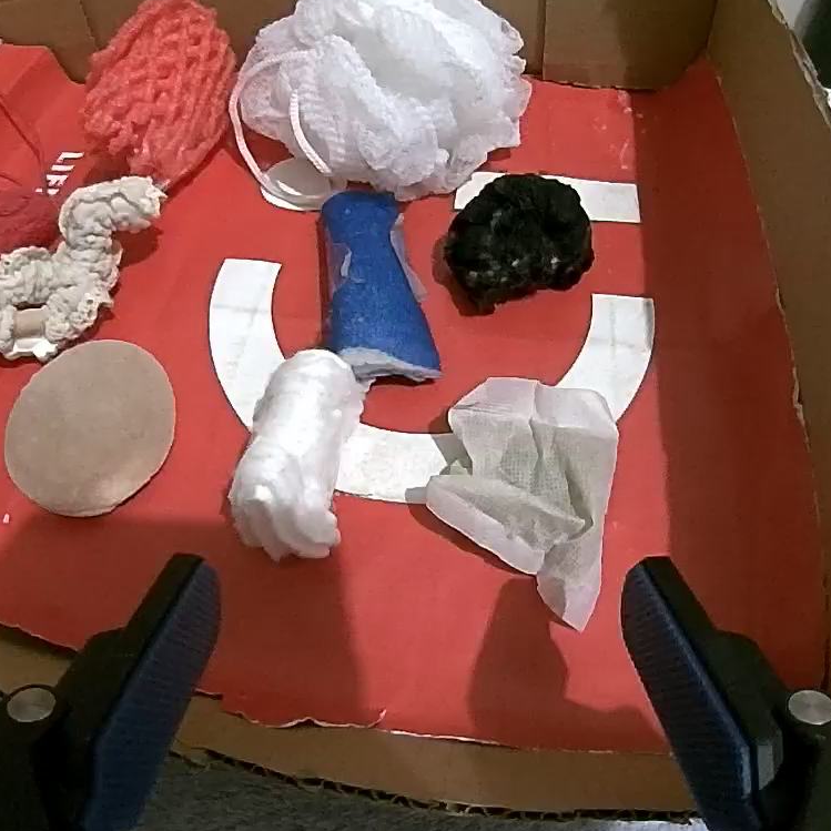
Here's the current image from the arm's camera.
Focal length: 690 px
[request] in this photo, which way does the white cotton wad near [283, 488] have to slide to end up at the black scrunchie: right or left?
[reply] right
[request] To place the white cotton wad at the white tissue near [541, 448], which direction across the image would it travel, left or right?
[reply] right
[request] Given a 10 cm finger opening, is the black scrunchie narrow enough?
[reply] yes
